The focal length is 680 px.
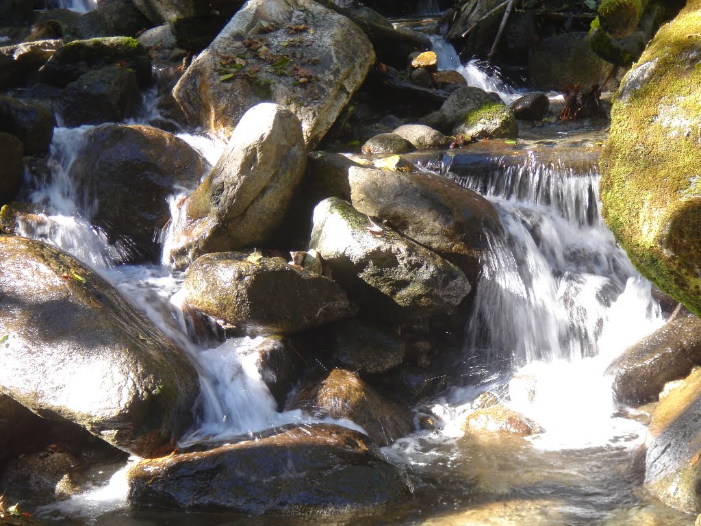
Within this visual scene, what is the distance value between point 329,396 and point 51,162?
4.71 m

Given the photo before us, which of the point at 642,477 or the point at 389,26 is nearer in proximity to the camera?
the point at 642,477

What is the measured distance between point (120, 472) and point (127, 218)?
131 inches

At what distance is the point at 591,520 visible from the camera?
12.3 ft

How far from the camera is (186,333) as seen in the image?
575 centimetres

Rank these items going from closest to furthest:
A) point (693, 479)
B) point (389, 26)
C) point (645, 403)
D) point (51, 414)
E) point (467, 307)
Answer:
point (693, 479), point (51, 414), point (645, 403), point (467, 307), point (389, 26)

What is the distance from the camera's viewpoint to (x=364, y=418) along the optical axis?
5145 mm

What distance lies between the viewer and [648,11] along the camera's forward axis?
14.1 feet

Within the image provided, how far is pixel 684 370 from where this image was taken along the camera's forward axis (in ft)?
17.5

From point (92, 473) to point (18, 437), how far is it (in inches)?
26.2

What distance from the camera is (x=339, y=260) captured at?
5.98 meters

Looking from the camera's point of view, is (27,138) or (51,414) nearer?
(51,414)

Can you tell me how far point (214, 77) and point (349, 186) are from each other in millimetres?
3343

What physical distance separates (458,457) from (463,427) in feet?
1.81

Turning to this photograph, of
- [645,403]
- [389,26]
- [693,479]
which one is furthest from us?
[389,26]

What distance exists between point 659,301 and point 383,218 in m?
2.70

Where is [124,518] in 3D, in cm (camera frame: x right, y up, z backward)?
(-133, -150, -399)

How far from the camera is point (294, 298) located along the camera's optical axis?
5629 millimetres

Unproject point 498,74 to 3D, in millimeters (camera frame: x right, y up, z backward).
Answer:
(2765, 3521, -12711)

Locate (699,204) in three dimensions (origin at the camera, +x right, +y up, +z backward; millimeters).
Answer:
(1402, 235, -2727)

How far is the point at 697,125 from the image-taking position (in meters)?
2.88

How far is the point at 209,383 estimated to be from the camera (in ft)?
17.3
